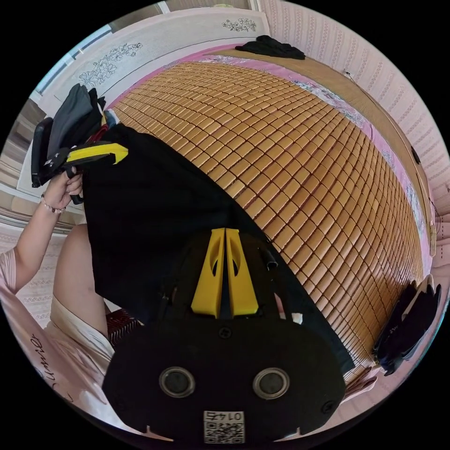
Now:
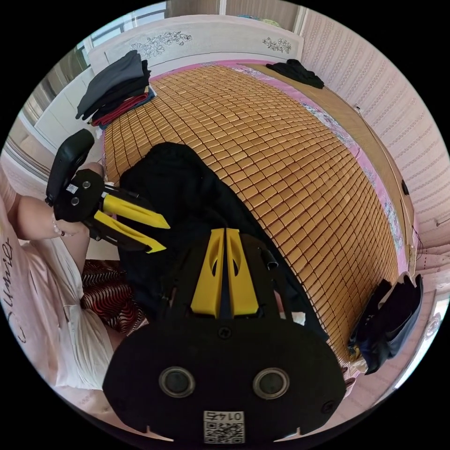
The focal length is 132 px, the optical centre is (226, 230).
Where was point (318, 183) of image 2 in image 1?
[344, 198]
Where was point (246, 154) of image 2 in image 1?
[243, 183]
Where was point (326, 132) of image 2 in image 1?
[333, 113]
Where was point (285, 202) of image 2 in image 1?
[306, 245]
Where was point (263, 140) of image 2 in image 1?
[262, 151]
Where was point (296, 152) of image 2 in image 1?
[309, 157]
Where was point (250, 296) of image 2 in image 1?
on the gripper
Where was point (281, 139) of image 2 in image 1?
[285, 143]
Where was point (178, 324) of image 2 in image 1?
on the gripper
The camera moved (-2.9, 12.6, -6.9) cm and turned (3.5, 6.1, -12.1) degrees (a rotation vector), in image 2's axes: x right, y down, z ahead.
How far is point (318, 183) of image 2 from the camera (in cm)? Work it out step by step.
Match in image 1: (344, 198)
Lens distortion: too large to triangulate
Depth by eye ≈ 29.6 cm
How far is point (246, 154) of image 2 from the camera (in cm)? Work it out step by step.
Match in image 1: (243, 183)
Lens distortion: too large to triangulate
Depth by eye ≈ 29.4 cm
